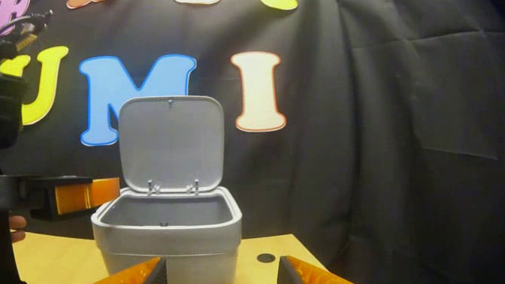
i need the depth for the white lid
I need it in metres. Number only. 0.420
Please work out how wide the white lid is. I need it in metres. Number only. 0.195
